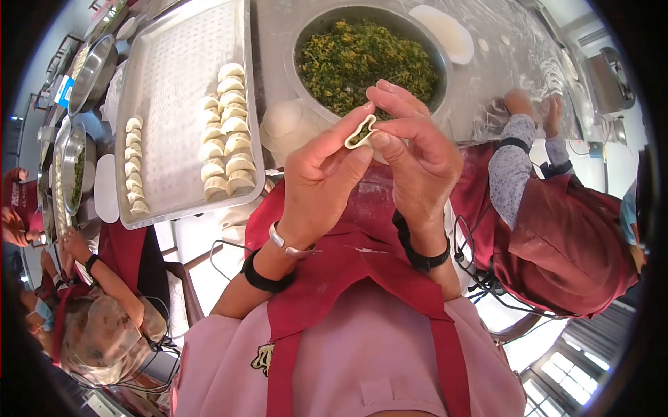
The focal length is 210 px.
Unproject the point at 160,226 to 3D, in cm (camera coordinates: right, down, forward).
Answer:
(-104.0, 16.6, 101.3)

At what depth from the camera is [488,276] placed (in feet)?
1.368

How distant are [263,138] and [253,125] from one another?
4.7 centimetres

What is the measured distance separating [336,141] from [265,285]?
0.603 feet

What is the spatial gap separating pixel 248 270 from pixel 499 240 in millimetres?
469

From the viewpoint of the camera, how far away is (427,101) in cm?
32.1

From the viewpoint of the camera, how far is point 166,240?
3.305 ft

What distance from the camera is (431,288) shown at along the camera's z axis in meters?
0.224

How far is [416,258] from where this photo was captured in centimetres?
25.3

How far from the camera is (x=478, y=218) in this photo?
1.374ft

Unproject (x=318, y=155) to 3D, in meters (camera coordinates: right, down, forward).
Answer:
(-0.009, -0.037, 0.177)

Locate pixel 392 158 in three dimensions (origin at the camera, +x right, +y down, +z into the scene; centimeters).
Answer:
(5.6, -3.6, 17.8)

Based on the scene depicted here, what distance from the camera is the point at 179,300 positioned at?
0.530 m

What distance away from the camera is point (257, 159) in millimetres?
321

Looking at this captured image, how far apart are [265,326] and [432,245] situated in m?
0.206

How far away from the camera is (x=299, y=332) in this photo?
177 mm
